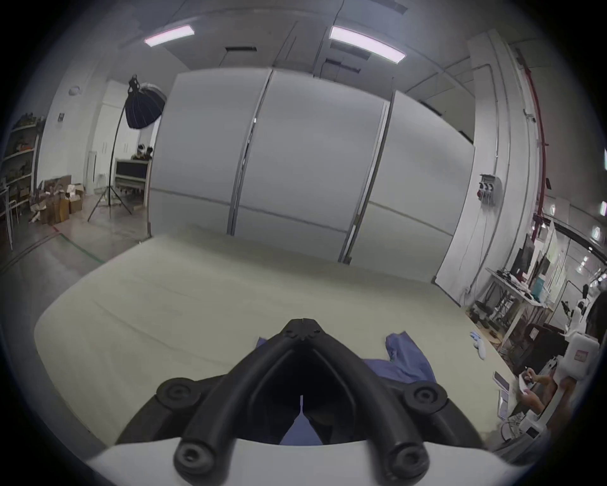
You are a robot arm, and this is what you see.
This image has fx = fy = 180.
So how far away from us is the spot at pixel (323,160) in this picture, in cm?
130.0 centimetres

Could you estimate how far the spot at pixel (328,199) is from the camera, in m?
1.404 metres

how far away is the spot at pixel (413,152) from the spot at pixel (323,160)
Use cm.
82.6 centimetres

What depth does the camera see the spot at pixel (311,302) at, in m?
0.691 metres

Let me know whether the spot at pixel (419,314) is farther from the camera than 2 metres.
nope

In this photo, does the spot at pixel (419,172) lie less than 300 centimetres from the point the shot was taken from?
yep

